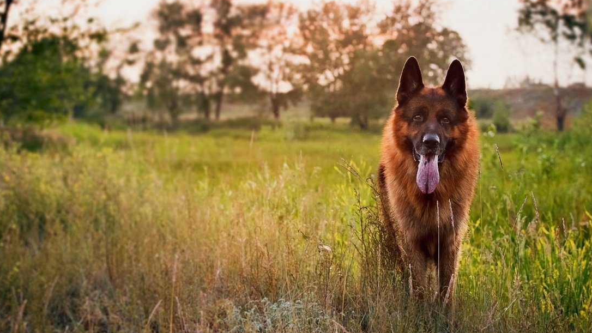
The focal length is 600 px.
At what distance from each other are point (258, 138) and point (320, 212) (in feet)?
18.1

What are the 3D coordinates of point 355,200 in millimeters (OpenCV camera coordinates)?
(549, 313, 5569)

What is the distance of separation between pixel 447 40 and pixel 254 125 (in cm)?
1330

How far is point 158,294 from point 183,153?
12.7 meters

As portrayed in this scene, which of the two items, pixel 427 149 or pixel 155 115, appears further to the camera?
pixel 155 115

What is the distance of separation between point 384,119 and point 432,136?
13.9ft

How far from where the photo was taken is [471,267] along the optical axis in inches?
186

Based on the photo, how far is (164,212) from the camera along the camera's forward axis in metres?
7.10

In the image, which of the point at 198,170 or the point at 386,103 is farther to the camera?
the point at 198,170

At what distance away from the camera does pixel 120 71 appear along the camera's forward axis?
35862 mm

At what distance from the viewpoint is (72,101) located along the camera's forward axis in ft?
47.4

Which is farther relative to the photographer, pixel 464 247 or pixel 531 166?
pixel 531 166

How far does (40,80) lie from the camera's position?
12.8m

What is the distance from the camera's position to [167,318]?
5.17 m

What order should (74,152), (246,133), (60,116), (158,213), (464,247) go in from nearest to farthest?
(464,247) < (158,213) < (74,152) < (60,116) < (246,133)

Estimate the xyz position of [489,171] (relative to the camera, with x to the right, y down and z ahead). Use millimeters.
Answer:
(2512, 71, 7749)

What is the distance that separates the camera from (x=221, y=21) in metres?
29.4

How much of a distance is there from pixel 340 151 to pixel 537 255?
6.69ft

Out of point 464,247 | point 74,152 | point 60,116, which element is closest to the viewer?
point 464,247

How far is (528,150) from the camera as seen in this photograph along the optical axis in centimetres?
995

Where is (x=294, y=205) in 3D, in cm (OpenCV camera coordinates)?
(-2, 33, 522)

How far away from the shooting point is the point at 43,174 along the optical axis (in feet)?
30.6

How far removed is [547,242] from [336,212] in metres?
1.75
